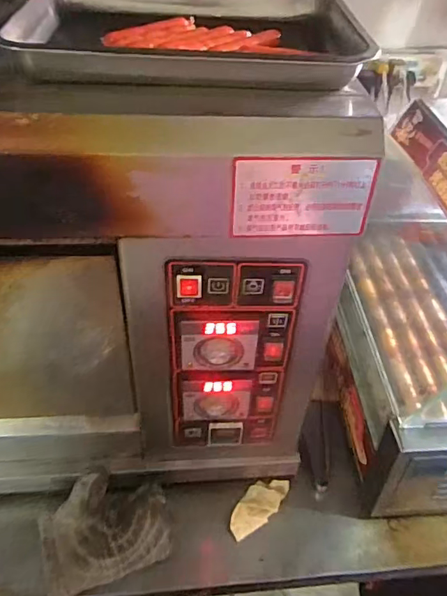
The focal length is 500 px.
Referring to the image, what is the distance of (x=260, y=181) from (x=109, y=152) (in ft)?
0.425

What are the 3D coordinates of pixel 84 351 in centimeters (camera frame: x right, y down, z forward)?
(-17.1, 6.5, 62.5)

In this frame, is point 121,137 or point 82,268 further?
point 82,268

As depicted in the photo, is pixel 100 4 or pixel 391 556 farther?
pixel 391 556

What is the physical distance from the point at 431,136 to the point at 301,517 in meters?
0.665

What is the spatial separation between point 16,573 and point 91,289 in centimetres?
53.6

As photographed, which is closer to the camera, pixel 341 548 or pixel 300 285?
pixel 300 285

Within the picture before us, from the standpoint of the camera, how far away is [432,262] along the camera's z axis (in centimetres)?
99.9

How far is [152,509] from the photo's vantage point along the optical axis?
74.3cm

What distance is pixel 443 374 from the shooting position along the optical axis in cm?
77.9

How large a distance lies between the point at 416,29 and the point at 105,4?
960 mm

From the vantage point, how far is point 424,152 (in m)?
0.812

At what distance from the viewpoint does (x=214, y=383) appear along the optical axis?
0.653m

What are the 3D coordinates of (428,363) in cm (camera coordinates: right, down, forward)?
(33.0, 10.4, 79.1)

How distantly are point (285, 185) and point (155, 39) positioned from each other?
0.685 ft

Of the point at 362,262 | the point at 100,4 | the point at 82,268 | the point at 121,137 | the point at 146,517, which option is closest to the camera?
the point at 121,137

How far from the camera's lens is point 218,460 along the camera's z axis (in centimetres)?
82.1

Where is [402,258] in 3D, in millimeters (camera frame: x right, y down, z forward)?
(366, -81, 992)

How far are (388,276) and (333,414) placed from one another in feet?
0.932

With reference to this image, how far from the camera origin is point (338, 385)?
3.049ft

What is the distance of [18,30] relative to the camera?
463mm

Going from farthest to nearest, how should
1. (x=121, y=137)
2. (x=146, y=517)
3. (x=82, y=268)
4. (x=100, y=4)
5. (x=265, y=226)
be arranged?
(x=146, y=517), (x=100, y=4), (x=82, y=268), (x=265, y=226), (x=121, y=137)

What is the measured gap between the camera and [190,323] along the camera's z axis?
0.574 metres
